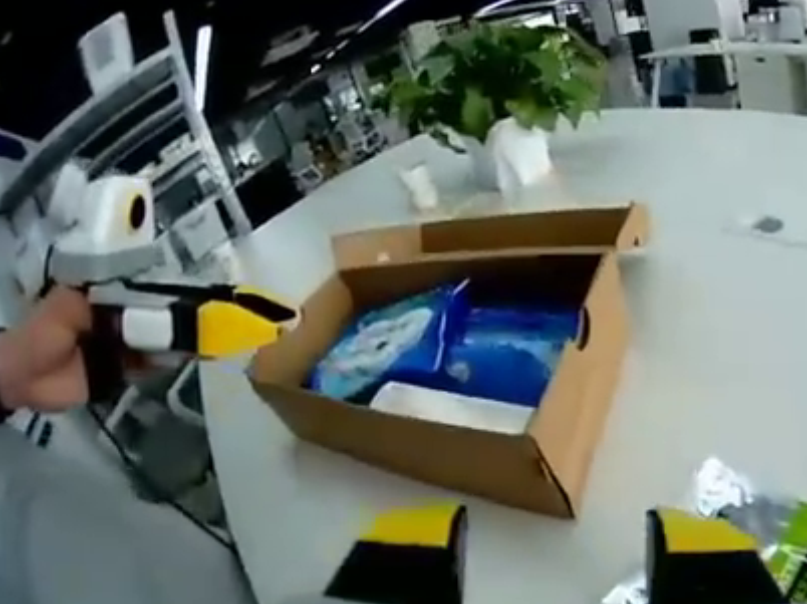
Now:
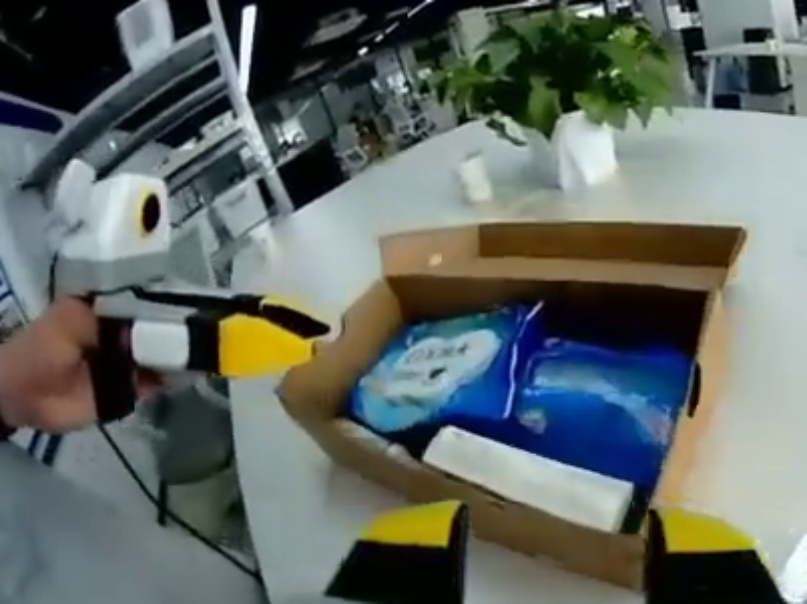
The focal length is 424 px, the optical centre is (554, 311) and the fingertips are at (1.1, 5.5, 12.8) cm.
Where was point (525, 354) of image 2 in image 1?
[453, 320]
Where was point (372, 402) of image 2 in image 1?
[328, 379]
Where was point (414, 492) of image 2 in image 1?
[364, 444]
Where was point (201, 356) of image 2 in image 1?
[183, 337]
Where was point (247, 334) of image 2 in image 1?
[223, 317]
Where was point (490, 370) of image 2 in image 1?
[424, 336]
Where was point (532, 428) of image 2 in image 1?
[458, 377]
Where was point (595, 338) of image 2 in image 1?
[512, 304]
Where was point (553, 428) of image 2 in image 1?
[475, 376]
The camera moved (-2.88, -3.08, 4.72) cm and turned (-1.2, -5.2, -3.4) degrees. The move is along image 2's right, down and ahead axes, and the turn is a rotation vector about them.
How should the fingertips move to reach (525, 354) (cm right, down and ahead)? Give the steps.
In image 1: (453, 320)
Lens distortion: small
Corrected for the turn = (453, 320) rotated by (1.2, 5.2, 3.4) degrees = (493, 306)
Disparity in y = 306 - 354 = -48 px
Pixels from centre = 306 - 311 = -5 px
Depth = (focal length * move down - pixels from centre * move ahead) / disparity = (424 * (-3.08) - (-5) * 4.72) / (-48) = (-1305.92 - (-23.6)) / (-48) = -1282.32 / (-48) = 26.7 cm
Right of the camera = (x - centre x) * depth / focal length = (525 - 554) * 26.7 / 424 = -1.8 cm
Down from the camera = (y - centre y) * depth / focal length = (354 - 311) * 26.7 / 424 = 2.7 cm
Offset = (right, down, depth) - fingertips = (-1.8, 2.7, 26.7) - (1.1, 5.5, 12.8) = (-2.9, -2.8, 13.9) cm
Is that point where the fingertips would close? no
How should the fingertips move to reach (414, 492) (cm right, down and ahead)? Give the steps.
In image 1: (364, 444)
Lens distortion: too large to triangulate
Estimated depth ~ 24.1 cm
Right of the camera ~ -8.9 cm
Down from the camera ~ 11.5 cm
Offset = (right, down, depth) - fingertips = (-8.9, 11.5, 24.1) - (1.1, 5.5, 12.8) = (-10.0, 6.0, 11.3) cm
Is that point where the fingertips would close? no
